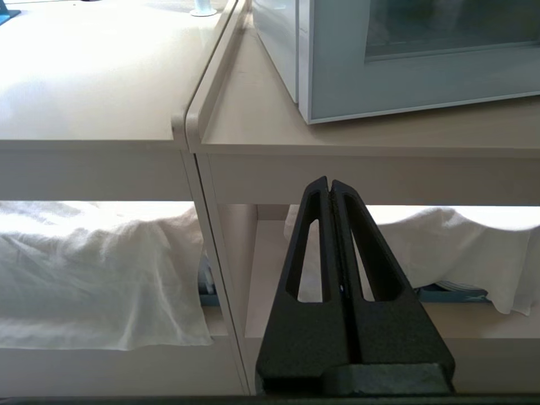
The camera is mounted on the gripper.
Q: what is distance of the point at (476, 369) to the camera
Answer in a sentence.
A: Seen from the camera, the point at (476, 369) lies at a depth of 844 millimetres.
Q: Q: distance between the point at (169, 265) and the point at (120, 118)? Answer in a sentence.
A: The segment joining the point at (169, 265) and the point at (120, 118) has a length of 352 millimetres.
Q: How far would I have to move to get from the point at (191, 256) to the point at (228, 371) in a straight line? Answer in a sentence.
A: A straight line from the point at (191, 256) to the point at (228, 371) would be 329 millimetres long.
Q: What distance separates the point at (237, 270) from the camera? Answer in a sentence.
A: In camera coordinates, the point at (237, 270) has a depth of 684 millimetres.
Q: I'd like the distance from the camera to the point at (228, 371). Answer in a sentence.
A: The estimated depth of the point at (228, 371) from the camera is 886 millimetres.
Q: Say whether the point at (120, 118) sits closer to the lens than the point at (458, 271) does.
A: Yes.
